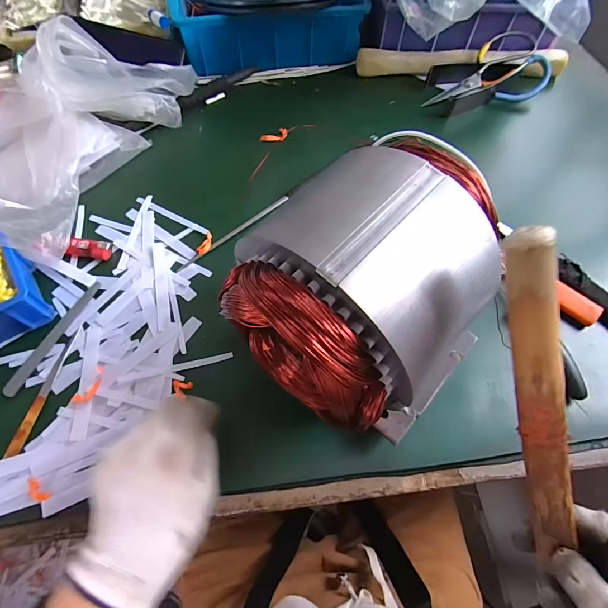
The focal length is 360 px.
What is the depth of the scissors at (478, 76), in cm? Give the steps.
Edges: (421, 106), (550, 63)
Physical size parallel to the image plane ≈ 20.4 cm
Size in pixels = sqrt((550 - 421)^2 + (106 - 63)^2) = 136 px
Depth = focal length * physical size / size in pixels = 360 * 20.4 / 136 = 54.0 cm
